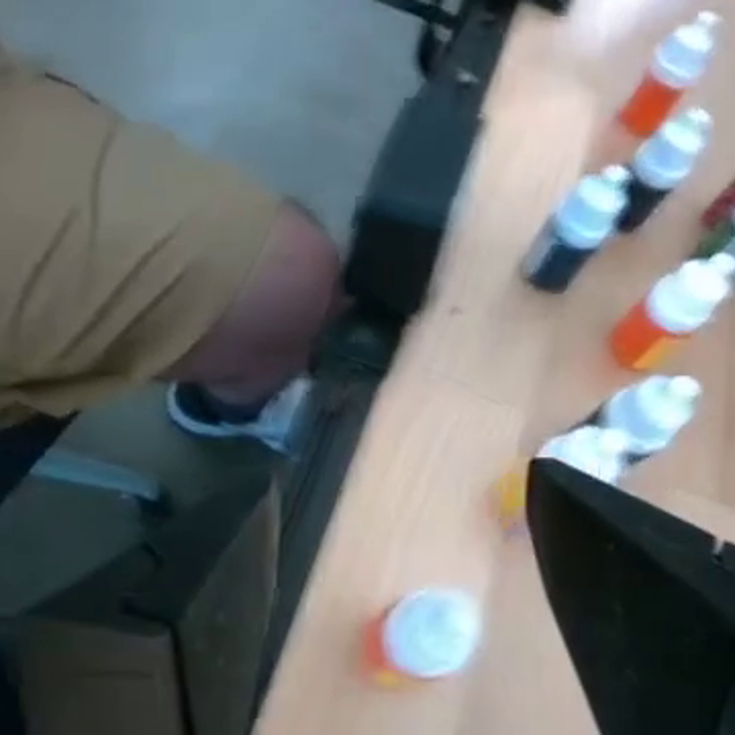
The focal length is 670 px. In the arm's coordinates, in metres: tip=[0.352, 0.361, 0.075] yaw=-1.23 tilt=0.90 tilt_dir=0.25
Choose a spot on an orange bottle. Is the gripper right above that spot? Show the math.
Orange bottle: pixel (425, 633)
Spot straight below the gripper: (350, 584)
Error right in the picture ≈ 0.011 m
Error up in the picture ≈ -0.018 m
Picture right, in the arm's axes = (cos(yaw), sin(yaw)) = (cos(-1.23), sin(-1.23)) = (0.334, -0.942)
Picture up, in the arm's axes = (-sin(yaw), cos(yaw)) = (0.942, 0.334)
Move = error right * picture right + error up * picture up = 0.011 * (0.334, -0.942) + (-0.018) * (0.942, 0.334) = (-0.013, -0.016) m
Target = tip + move = (0.352, 0.361) + (-0.013, -0.016) = (0.339, 0.345) m
Length of the move = sqrt((-0.013)^2 + (-0.016)^2) = 0.021 m
Lined up (within 0.02 m)? 0.021 >= 0.02, so no
